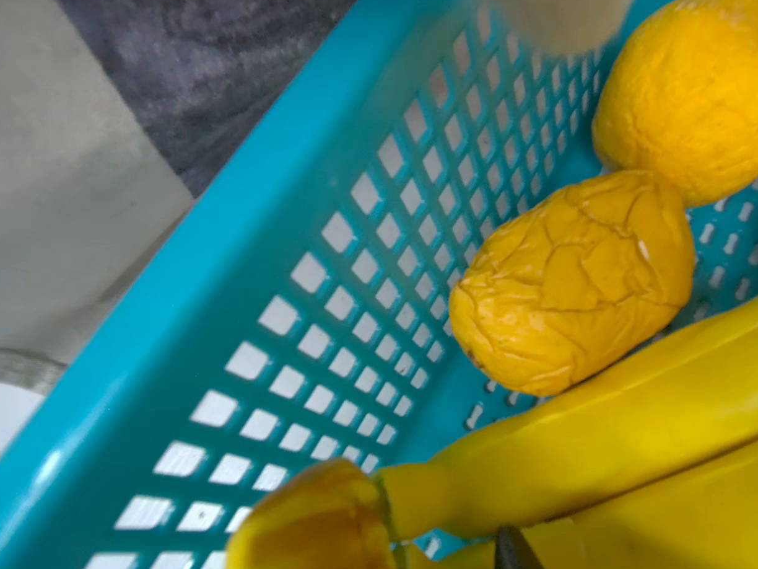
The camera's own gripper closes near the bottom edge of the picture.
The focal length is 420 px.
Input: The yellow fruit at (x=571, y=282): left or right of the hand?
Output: Right
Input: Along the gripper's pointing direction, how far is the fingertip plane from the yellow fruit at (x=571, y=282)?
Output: 4 centimeters
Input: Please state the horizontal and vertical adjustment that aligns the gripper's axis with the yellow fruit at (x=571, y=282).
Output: Right: 4 centimeters, then up: 4 centimeters
